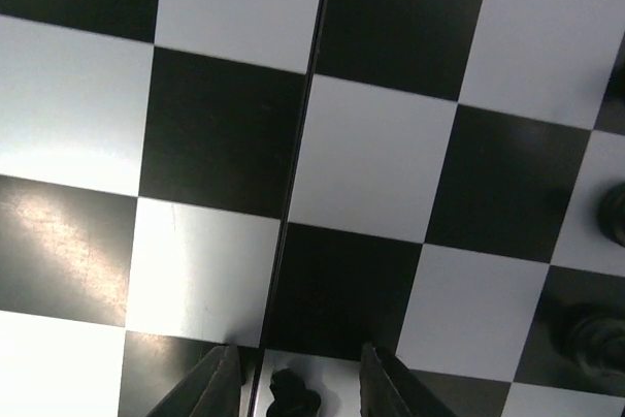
Would you say the small black pawn at (612, 205) is left or right of the gripper? Answer: right
